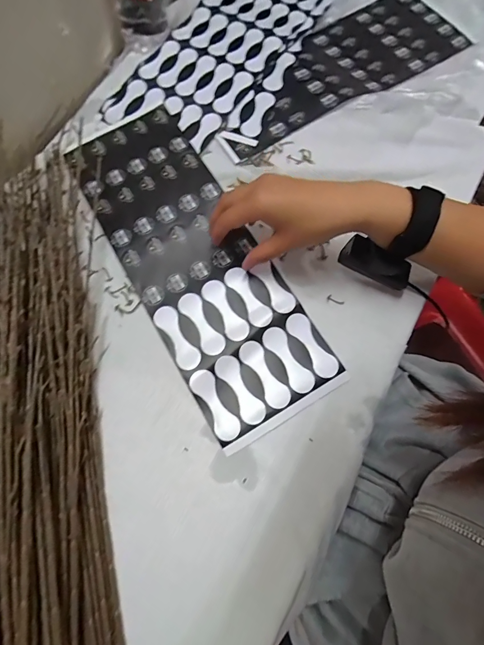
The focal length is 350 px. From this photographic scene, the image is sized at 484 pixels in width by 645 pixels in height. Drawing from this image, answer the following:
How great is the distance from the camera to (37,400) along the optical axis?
0.301 m

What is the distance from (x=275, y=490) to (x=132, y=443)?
0.471 feet

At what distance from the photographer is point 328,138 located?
43.1 cm

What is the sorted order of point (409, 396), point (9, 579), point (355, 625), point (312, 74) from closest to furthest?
point (9, 579), point (355, 625), point (409, 396), point (312, 74)

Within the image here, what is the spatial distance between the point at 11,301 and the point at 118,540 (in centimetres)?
23.5

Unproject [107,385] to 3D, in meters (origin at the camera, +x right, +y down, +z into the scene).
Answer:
(-0.135, 0.063, 0.349)

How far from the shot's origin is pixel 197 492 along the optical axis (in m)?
0.329

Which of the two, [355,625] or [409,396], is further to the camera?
[409,396]

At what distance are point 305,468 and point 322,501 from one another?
3.2 centimetres

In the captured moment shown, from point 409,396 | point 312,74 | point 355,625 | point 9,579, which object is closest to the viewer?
point 9,579

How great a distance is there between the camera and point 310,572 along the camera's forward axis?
31.4 cm

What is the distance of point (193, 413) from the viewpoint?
344mm

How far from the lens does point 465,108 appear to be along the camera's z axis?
469 millimetres

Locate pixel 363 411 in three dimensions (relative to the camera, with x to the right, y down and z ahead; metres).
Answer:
(0.120, 0.088, 0.344)

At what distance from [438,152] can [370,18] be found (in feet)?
0.852

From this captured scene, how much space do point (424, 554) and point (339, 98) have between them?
489mm

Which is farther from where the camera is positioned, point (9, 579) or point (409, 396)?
point (409, 396)

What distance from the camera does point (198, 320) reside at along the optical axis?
14.48 inches

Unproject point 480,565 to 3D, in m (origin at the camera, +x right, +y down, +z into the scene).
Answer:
(0.126, 0.129, 0.184)

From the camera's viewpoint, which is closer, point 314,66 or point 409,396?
point 409,396

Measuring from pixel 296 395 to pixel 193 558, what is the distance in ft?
0.582

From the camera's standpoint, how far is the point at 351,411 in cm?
34.4

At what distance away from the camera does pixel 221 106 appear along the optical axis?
0.442 meters
